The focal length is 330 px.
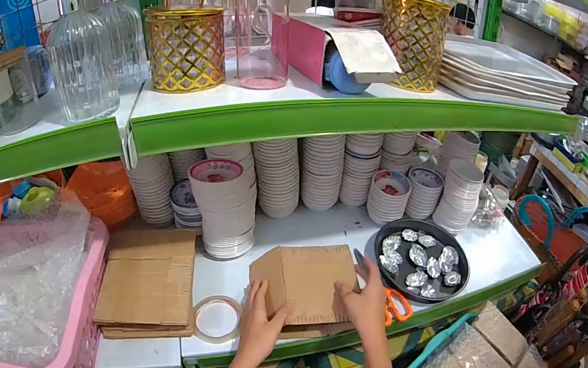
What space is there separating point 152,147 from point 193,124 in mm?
53

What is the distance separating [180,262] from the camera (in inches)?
20.27

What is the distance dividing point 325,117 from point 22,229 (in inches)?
22.13

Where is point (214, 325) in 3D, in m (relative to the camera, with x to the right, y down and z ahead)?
(-0.129, 0.235, 0.491)

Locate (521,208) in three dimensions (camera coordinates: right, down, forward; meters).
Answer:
(0.724, 0.056, 0.841)

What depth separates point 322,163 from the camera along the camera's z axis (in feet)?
2.25

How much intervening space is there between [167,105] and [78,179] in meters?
0.45

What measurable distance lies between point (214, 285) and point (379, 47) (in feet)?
1.58

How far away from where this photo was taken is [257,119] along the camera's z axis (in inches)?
13.62

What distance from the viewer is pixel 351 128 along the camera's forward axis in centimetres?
38.1

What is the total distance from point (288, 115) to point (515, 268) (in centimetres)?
66.9

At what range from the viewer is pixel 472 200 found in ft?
2.18

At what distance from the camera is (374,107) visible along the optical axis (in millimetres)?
379

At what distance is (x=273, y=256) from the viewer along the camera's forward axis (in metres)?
0.58

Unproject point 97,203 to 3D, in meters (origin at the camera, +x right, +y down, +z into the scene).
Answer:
(-0.428, 0.036, 0.615)

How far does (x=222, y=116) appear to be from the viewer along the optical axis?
0.34 metres

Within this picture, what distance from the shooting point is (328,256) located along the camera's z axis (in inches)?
22.28
